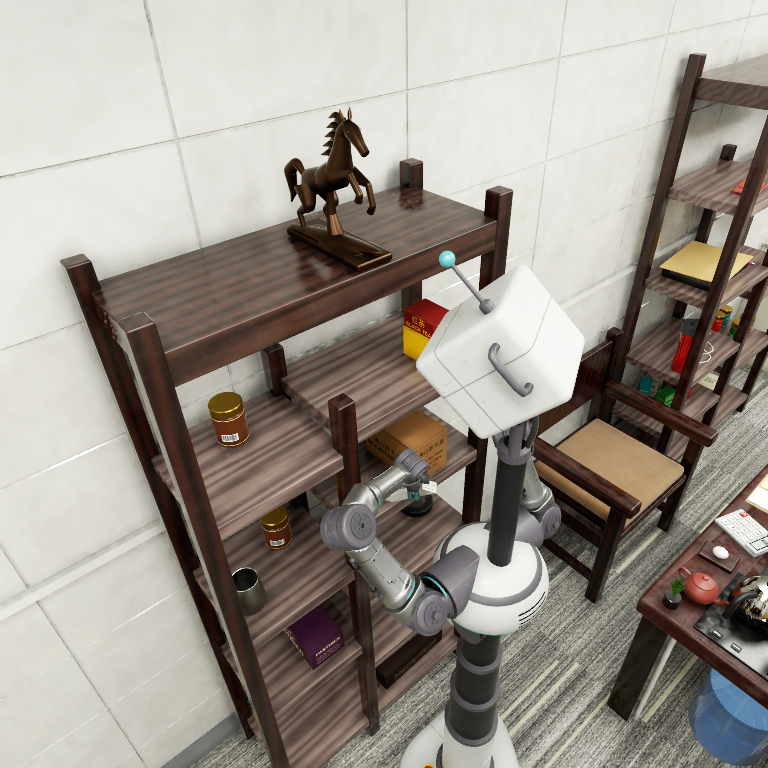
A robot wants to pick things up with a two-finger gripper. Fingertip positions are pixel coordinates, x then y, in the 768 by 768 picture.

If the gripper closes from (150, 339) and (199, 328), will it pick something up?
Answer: No

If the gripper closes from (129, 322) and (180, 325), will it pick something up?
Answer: No

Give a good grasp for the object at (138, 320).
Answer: [[119, 346], [160, 330]]

